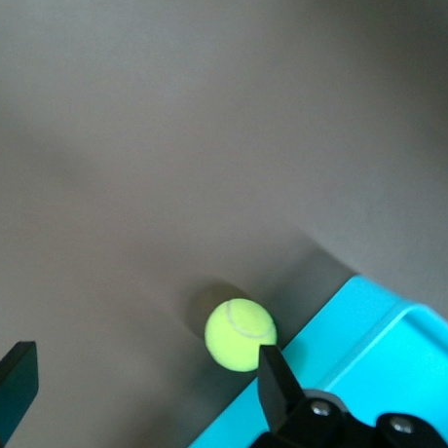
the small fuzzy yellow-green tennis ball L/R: right
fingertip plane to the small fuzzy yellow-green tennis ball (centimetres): 16.6
